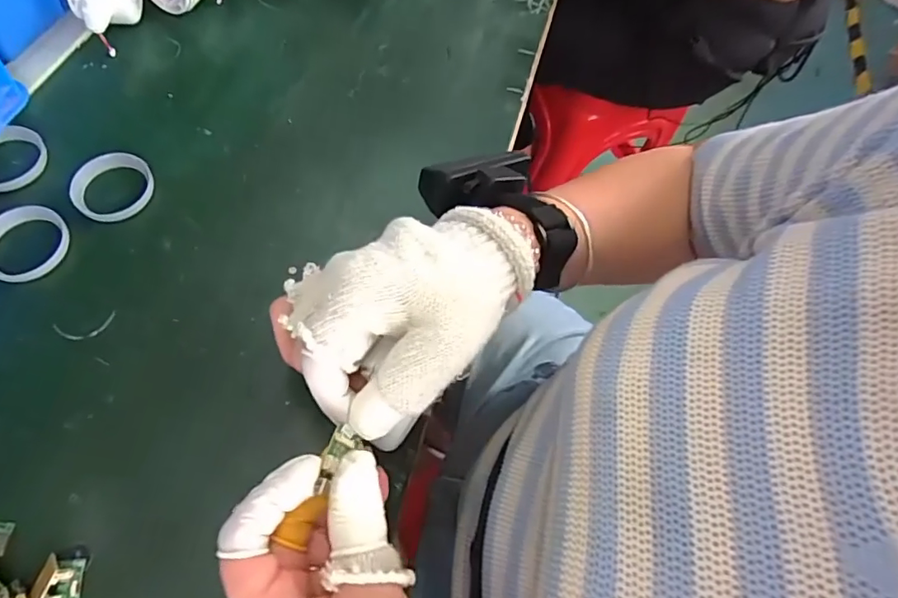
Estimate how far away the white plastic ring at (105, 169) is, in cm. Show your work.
Edges: (69, 188), (154, 187)
Real size ≈ 6.6 cm
Apparent size = √((154 − 69)² + (188 − 187)²) = 85 px
Focal length ≈ 520 px
Depth = focal length × real size / apparent size = 520 × 6.6 / 85 = 40.4 cm
